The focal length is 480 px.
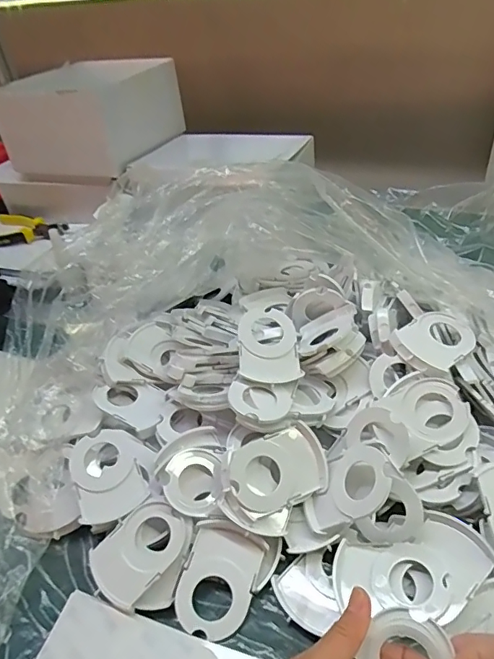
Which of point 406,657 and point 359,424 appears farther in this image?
point 359,424

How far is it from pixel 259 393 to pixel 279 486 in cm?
8.0

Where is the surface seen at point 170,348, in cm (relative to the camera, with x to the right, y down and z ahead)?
(-8.0, 2.1, 50.6)

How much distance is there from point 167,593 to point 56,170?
666 millimetres

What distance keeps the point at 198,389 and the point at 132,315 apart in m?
0.193

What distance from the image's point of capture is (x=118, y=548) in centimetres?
37.7

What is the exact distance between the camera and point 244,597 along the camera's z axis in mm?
349

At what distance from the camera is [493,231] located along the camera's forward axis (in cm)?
55.4

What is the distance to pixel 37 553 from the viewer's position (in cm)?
39.4

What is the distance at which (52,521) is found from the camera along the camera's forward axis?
399mm

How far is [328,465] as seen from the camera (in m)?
0.391

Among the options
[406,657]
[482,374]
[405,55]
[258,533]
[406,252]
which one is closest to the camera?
[406,657]

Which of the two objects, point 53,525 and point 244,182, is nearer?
point 53,525

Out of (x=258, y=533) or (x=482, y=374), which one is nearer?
(x=258, y=533)

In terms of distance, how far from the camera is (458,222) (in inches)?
23.27

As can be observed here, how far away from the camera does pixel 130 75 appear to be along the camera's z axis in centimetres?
71.6

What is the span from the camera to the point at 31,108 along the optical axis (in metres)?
0.727

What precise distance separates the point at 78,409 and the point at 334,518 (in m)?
0.263

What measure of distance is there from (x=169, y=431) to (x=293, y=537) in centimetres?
14.5

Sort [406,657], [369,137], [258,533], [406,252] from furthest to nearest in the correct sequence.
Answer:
[369,137], [406,252], [258,533], [406,657]

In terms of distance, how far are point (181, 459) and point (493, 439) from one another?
0.262 meters

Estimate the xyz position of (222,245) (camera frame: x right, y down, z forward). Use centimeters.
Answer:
(-2.8, -9.6, 55.5)

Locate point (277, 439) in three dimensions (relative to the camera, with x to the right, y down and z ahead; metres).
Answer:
(0.025, 0.090, 0.391)
